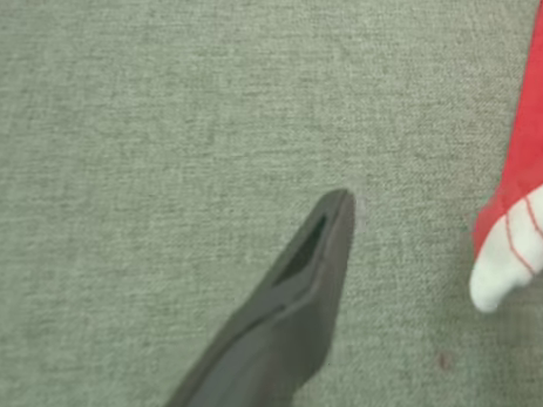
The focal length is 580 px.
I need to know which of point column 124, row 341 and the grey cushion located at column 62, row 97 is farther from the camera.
grey cushion located at column 62, row 97
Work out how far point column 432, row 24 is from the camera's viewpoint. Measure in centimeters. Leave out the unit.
16.5
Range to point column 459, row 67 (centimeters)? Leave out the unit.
15.5
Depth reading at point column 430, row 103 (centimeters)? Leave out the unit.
14.8
